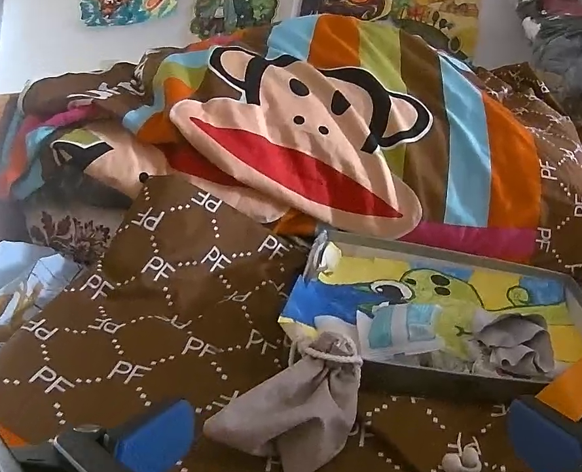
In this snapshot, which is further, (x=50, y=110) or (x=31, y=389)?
(x=50, y=110)

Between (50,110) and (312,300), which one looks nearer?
(312,300)

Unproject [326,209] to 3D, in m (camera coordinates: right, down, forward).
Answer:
(0.045, -0.034, 0.631)

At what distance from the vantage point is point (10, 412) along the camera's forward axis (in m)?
0.297

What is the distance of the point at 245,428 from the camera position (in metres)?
0.303

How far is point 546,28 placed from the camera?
42.32 inches

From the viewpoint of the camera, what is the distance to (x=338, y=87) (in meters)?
0.693

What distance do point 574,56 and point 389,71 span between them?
601mm

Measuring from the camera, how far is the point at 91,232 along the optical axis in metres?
0.617

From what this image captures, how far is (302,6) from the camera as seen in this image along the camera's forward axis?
1.318 meters

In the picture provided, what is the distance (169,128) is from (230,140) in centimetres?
8.0

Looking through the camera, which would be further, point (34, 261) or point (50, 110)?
point (50, 110)

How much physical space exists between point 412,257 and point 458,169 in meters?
0.139

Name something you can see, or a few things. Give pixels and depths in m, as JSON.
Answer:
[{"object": "brown quilt", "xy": [136, 329], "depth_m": 0.450}, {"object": "tin tray", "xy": [450, 387], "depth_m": 0.399}, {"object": "grey drawstring pouch", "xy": [293, 407], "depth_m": 0.328}]

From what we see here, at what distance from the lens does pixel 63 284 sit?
0.504 meters

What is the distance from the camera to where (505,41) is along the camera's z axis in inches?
50.41

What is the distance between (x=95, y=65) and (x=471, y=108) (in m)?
1.198

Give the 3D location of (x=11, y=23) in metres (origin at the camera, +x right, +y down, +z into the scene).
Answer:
(-0.992, -0.757, 1.393)
